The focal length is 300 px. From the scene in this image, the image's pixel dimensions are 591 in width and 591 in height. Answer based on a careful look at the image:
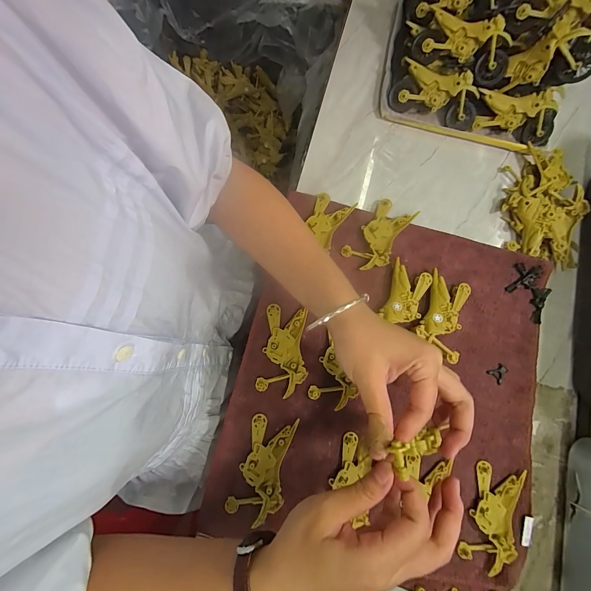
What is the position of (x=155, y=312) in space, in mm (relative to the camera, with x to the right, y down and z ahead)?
(-103, 12, 223)

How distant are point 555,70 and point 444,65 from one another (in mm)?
124

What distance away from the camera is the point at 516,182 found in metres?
0.41

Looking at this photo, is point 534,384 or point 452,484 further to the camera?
point 534,384

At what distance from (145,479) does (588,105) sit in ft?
2.52

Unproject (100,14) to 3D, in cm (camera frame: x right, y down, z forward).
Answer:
(-10.7, -15.4, 16.6)

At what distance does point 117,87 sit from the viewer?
0.17 meters

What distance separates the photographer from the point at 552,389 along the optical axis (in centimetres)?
36.3

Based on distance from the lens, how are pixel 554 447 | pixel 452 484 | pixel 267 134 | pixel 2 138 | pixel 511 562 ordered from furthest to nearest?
pixel 267 134, pixel 554 447, pixel 511 562, pixel 452 484, pixel 2 138

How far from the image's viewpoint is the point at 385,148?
1.353 ft

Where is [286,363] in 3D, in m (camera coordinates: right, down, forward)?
(-0.010, 0.076, 0.336)

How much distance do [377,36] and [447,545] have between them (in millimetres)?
597

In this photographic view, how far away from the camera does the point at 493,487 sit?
32.7 centimetres

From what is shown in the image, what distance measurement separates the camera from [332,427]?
1.092 ft

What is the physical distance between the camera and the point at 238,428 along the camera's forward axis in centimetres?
33.0

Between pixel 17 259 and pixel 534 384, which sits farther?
pixel 534 384

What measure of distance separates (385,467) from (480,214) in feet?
1.15

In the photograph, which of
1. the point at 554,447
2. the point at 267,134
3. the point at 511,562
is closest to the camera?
the point at 511,562

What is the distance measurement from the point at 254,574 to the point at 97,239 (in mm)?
241

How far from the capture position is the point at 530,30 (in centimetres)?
35.6

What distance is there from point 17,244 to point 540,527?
0.52m

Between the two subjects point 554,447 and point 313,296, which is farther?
point 554,447

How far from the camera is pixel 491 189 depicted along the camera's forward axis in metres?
0.41
